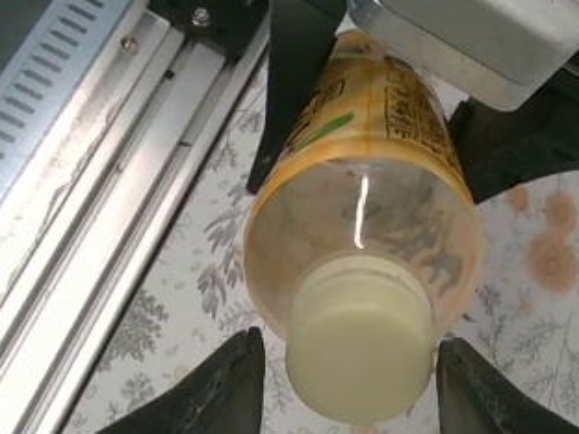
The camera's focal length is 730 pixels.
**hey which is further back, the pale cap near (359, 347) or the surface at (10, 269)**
surface at (10, 269)

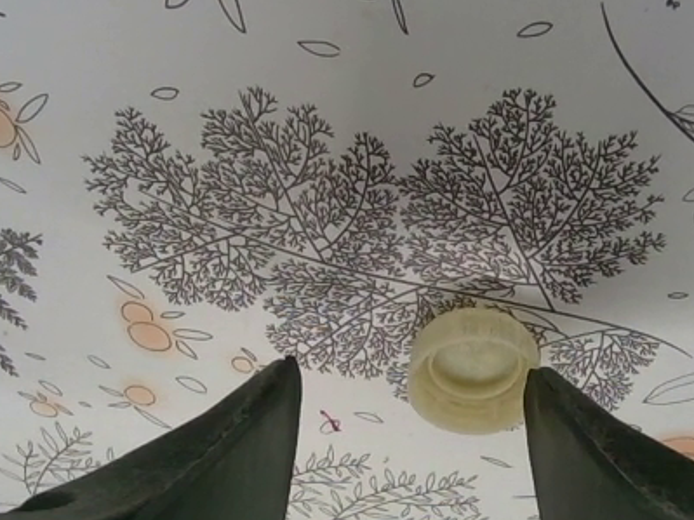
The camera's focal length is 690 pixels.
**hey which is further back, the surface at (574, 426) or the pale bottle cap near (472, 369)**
pale bottle cap near (472, 369)

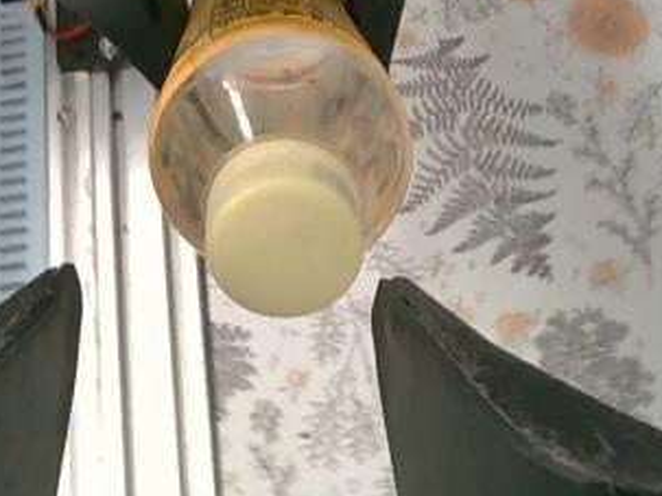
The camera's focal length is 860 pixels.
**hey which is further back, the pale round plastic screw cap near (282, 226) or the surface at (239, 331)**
surface at (239, 331)

